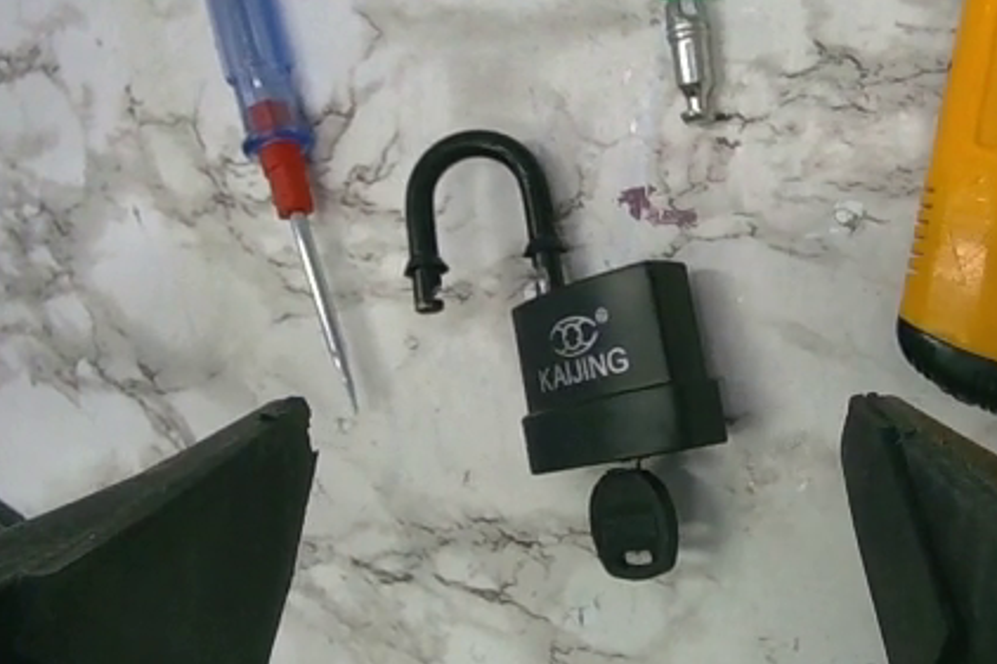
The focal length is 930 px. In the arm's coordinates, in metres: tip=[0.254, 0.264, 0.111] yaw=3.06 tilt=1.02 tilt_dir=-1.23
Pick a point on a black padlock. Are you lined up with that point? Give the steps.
Black padlock: at (620, 388)
Spot straight below the gripper: (819, 383)
Error right in the image ~ -0.041 m
Error up in the image ~ -0.001 m
Image right, in the arm's axes = (cos(yaw), sin(yaw)) = (cos(3.06), sin(3.06)) = (-0.997, 0.082)
Image up, in the arm's axes = (-sin(yaw), cos(yaw)) = (-0.082, -0.997)
Move = error right * image right + error up * image up = -0.041 * (-0.997, 0.082) + (-0.001) * (-0.082, -0.997) = (0.041, -0.002) m
Goal = tip + move = (0.254, 0.264) + (0.041, -0.002) = (0.295, 0.262) m
Distance to move = sqrt(0.041**2 + (-0.002)**2) = 0.041 m
Lined up (within 0.02 m)? 0.041 >= 0.02, so no
